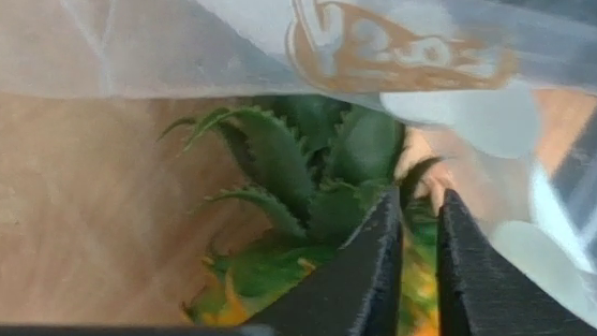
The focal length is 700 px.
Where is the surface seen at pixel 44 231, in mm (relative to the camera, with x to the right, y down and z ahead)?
(-68, 17, 208)

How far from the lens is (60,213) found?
0.690 ft

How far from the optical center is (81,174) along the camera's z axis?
0.212 m

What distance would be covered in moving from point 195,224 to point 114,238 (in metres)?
0.025

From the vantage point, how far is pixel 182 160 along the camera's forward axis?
0.744 ft

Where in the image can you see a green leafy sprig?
(309, 168)

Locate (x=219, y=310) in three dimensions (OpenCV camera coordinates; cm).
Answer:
(-2.4, 4.5, 23.5)

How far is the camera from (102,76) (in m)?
0.211

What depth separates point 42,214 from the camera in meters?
0.208

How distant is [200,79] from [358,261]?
0.431ft

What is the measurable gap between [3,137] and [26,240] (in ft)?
0.094

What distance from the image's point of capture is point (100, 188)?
0.215 m

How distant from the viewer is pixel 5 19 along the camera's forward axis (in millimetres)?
197

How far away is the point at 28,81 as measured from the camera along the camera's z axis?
20.2 cm
